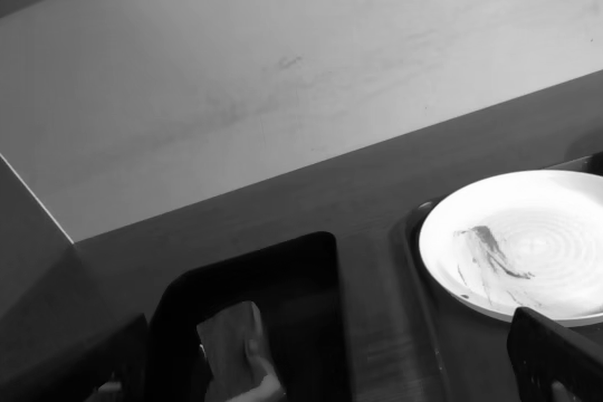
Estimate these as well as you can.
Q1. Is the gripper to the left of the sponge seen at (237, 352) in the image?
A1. No.

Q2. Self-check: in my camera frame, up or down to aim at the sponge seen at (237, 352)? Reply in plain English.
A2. Nudge it down.

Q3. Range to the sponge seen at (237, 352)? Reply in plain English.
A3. Estimated at 29.1 centimeters.

